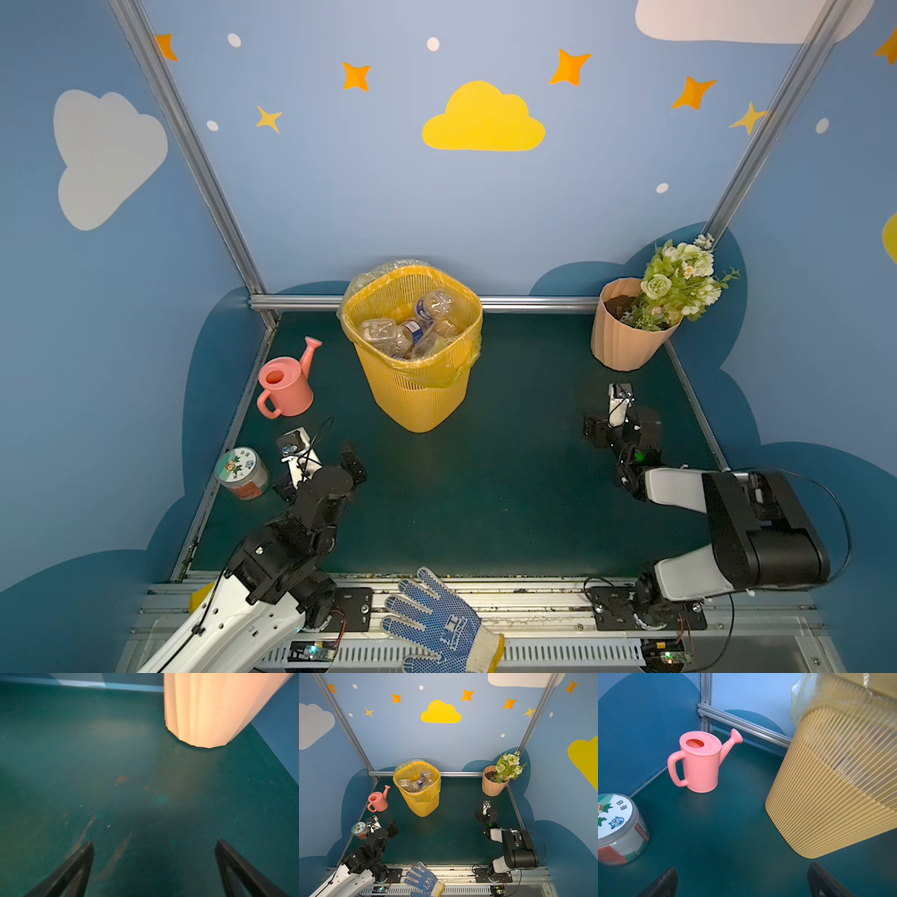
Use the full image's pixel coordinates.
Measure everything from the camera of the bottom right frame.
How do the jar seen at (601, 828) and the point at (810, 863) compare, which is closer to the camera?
jar seen at (601, 828)
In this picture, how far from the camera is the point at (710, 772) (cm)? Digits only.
32
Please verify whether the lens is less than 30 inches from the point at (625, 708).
yes
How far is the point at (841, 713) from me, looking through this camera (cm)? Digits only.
18
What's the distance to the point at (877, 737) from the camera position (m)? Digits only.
0.16
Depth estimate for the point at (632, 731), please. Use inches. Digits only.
12
